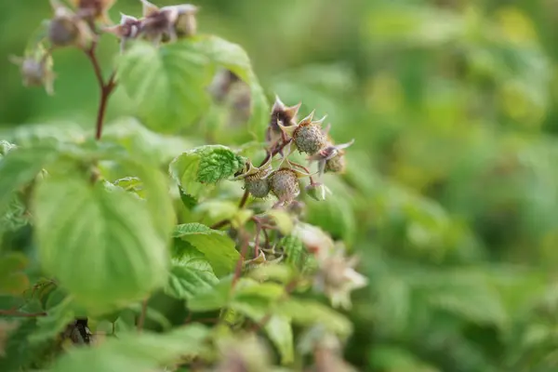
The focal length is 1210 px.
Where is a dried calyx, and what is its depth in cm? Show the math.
Location: (36, 69)
Opposite edges: (26, 55), (53, 93)
Span in the image = √((53 − 26)² + (93 − 55)²) = 47 px
Physical span ≈ 1.7 cm
Distance = focal length × physical span ÷ span in the image = 1210 × 1.7 ÷ 47 = 43.8 cm
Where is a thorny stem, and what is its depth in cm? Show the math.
Location: (102, 86)
Opposite edges: (96, 42), (99, 139)
Span in the image = √((99 − 96)² + (139 − 42)²) = 97 px
Physical span ≈ 3.3 cm
Distance = focal length × physical span ÷ span in the image = 1210 × 3.3 ÷ 97 = 41.2 cm
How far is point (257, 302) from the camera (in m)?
0.348
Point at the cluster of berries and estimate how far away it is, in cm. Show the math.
Location: (285, 147)
Opposite edges: (260, 197), (325, 117)
Span in the image = √((325 − 260)² + (197 − 117)²) = 103 px
Physical span ≈ 3.3 cm
Distance = focal length × physical span ÷ span in the image = 1210 × 3.3 ÷ 103 = 38.8 cm
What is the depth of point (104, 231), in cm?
32.6
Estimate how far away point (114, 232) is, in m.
0.325
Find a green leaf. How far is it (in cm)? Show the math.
Location: (100, 242)
Opposite edges: (35, 192), (158, 286)
Span in the image = √((158 − 35)² + (286 − 192)²) = 155 px
Physical span ≈ 4.1 cm
Distance = focal length × physical span ÷ span in the image = 1210 × 4.1 ÷ 155 = 32.0 cm
